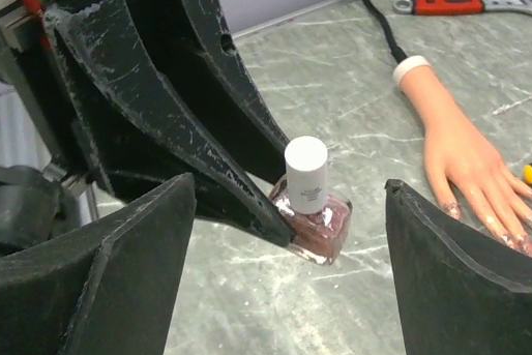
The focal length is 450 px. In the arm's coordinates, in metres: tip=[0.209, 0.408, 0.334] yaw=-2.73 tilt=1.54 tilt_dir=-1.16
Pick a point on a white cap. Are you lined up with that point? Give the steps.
White cap: at (304, 150)
Where the gripper would land if lowered vertically: (298, 234)
Error right in the image ~ 0.004 m
Error up in the image ~ 0.018 m
Image right, in the arm's axes = (cos(yaw), sin(yaw)) = (cos(-2.73), sin(-2.73)) = (-0.916, -0.400)
Image up, in the arm's axes = (-sin(yaw), cos(yaw)) = (0.400, -0.916)
Move = error right * image right + error up * image up = 0.004 * (-0.916, -0.400) + 0.018 * (0.400, -0.916) = (0.004, -0.018) m
Goal = tip + move = (0.209, 0.408) + (0.004, -0.018) = (0.213, 0.390) m
Distance to move = sqrt(0.004**2 + (-0.018)**2) = 0.018 m
Lined up (within 0.02 m)? 0.018 < 0.02, so yes
